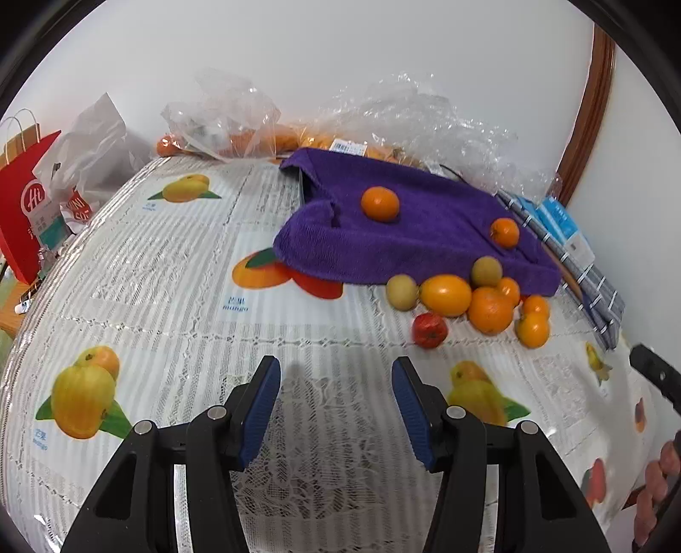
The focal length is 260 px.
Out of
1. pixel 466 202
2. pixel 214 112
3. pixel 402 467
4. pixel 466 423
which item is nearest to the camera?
pixel 466 423

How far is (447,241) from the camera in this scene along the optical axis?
0.897 ft

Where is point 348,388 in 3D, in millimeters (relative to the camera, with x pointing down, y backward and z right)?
(52, -140, 6)

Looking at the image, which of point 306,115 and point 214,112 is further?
point 306,115

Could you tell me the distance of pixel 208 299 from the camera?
16.0 cm

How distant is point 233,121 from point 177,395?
28.9 cm

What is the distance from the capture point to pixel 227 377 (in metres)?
0.128

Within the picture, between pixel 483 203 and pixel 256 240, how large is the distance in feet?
1.196

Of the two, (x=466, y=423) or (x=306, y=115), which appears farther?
(x=306, y=115)

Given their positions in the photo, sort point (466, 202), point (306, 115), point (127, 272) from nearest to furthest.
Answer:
point (127, 272)
point (466, 202)
point (306, 115)

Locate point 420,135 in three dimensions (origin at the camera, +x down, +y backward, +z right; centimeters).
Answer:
(-30.4, -41.4, 15.8)

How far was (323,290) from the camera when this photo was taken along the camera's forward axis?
186 mm

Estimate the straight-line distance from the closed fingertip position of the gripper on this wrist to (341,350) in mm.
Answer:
26

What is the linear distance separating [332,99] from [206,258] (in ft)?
1.326

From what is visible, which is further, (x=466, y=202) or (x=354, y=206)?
(x=466, y=202)

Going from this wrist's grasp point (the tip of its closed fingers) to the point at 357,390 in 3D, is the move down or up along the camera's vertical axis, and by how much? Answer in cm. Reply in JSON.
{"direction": "down", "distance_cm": 1.9}

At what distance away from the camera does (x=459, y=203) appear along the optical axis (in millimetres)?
365

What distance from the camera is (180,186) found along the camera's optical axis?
9.75 inches

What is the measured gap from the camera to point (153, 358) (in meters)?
0.122

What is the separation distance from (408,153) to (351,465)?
1.526 ft

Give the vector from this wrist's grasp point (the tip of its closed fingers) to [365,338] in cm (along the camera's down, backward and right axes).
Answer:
(-0.6, -3.5, 1.8)

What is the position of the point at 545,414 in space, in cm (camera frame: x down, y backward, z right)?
(9.5, -14.2, 16.5)

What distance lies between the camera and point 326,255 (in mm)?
181

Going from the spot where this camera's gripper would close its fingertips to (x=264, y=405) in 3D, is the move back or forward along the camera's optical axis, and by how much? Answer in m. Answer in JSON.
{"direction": "back", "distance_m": 0.042}

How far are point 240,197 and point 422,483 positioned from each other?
29.1 centimetres

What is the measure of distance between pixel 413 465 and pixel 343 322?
0.099m

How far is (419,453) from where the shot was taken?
0.235ft
